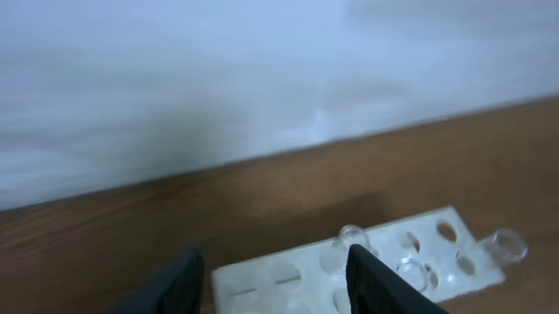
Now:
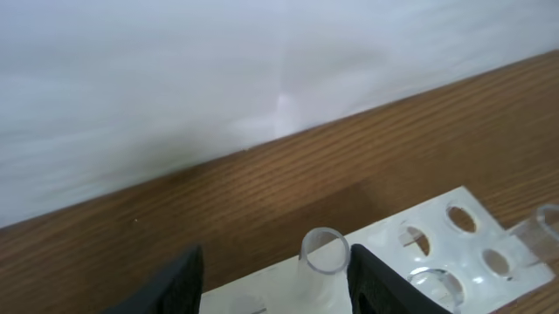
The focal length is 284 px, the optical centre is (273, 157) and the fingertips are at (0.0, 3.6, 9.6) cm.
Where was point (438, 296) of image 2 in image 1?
[422, 285]
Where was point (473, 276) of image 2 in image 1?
[447, 273]
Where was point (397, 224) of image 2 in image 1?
[399, 228]
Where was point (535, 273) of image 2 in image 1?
[492, 275]
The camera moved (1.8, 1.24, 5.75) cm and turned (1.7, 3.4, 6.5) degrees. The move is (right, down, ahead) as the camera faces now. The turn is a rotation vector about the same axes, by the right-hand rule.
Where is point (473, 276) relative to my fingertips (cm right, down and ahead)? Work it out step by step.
In image 1: (447, 273)
Lens distortion: small
With the camera's turn undone = (447, 273) rotated by (-1.7, -3.4, -6.5) degrees = (438, 260)
Disparity in x = 438 - 473 = -35 px
Pixels from centre = 438 - 273 = 165 px
Depth = (focal length * move right - pixels from centre * move ahead) / disparity = (284 * 1.8 - 165 * 5.75) / (-35) = (511.2 - 948.75) / (-35) = -437.55 / (-35) = 12.5 cm
Right of the camera = (x - centre x) * depth / focal length = (473 - 273) * 12.5 / 284 = 8.8 cm
Down from the camera = (y - centre y) * depth / focal length = (276 - 157) * 12.5 / 284 = 5.2 cm
From the fingertips = (right, down, depth) - fingertips = (8.8, 5.2, 12.5) - (0.0, 3.6, 9.6) = (8.8, 1.6, 2.9) cm
Between the fingers? no
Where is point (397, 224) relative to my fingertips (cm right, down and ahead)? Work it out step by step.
In image 1: (399, 228)
Lens distortion: small
With the camera's turn undone = (399, 228) rotated by (-1.7, -3.4, -6.5) degrees = (388, 222)
Disparity in x = 388 - 397 = -9 px, too small to triangulate
Estimated depth ~ 14.0 cm
Right of the camera = (x - centre x) * depth / focal length = (397 - 273) * 14.0 / 284 = 6.1 cm
Down from the camera = (y - centre y) * depth / focal length = (224 - 157) * 14.0 / 284 = 3.3 cm
From the fingertips = (right, down, depth) - fingertips = (6.1, 3.3, 14.0) - (0.0, 3.6, 9.6) = (6.1, -0.3, 4.4) cm
Between the fingers? no
